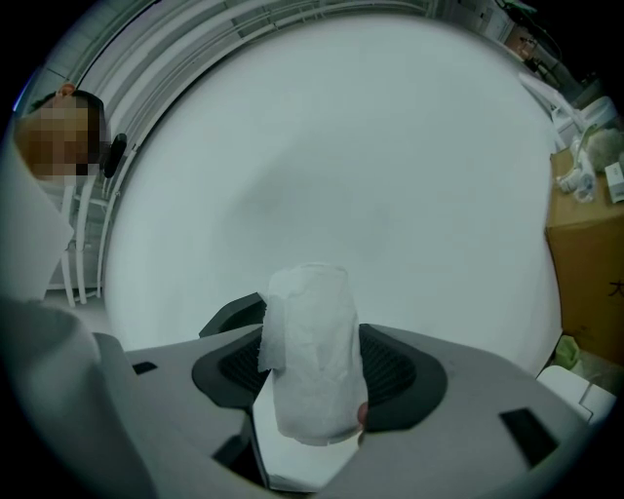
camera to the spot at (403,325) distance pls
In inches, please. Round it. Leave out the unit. 10
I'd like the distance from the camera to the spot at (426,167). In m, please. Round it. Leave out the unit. 0.25
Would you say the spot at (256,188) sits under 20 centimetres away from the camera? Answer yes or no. no
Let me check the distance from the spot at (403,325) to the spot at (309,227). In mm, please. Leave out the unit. 267
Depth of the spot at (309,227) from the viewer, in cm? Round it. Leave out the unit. 28
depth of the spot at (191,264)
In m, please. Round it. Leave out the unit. 0.35
